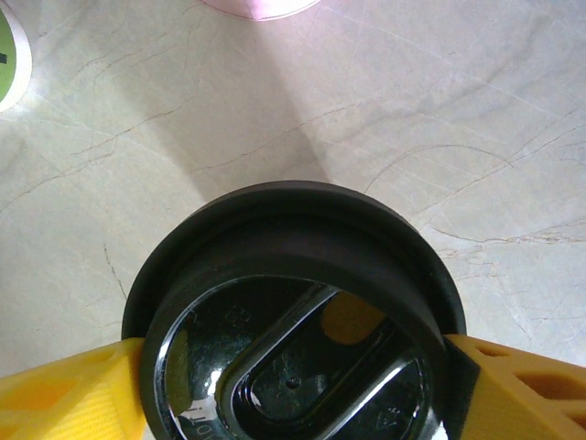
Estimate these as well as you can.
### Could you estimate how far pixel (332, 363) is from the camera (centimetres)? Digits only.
9

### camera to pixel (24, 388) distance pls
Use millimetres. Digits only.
68

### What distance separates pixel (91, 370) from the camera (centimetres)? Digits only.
7

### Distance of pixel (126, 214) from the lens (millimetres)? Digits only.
197

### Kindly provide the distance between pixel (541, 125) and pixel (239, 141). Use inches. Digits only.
6

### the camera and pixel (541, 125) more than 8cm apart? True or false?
true

